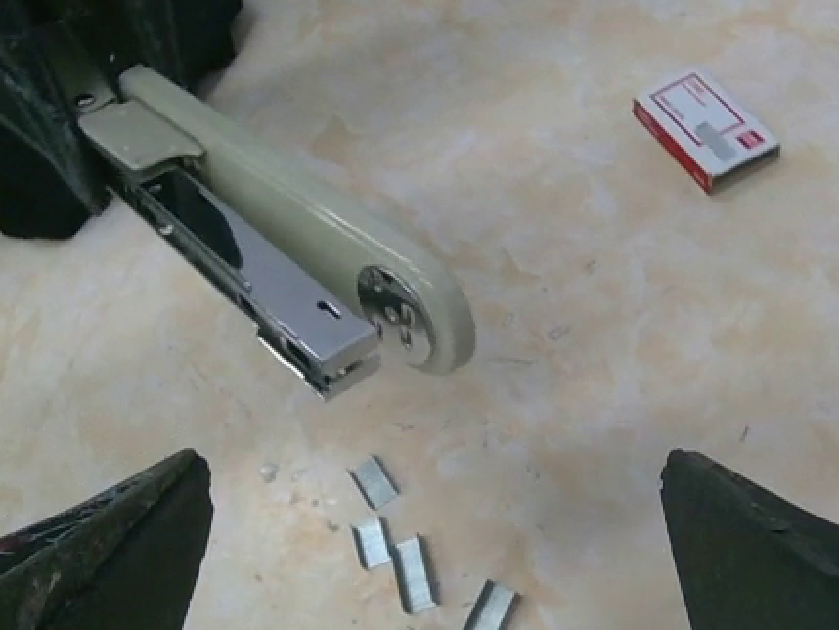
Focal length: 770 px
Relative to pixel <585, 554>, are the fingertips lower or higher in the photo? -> The fingertips are higher in the photo.
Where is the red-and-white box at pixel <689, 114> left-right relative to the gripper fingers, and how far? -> Estimate: 11.7 centimetres to the right.
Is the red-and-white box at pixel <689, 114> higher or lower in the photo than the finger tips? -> The red-and-white box at pixel <689, 114> is higher in the photo.
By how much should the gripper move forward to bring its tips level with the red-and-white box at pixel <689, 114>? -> 25.6 centimetres more.
